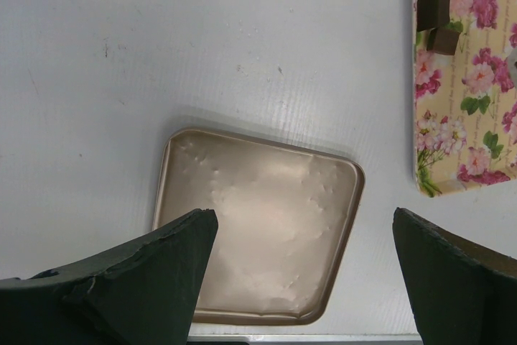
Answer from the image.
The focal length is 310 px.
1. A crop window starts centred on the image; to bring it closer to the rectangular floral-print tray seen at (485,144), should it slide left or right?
right
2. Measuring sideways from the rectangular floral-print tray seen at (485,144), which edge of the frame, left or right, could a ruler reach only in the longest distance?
left
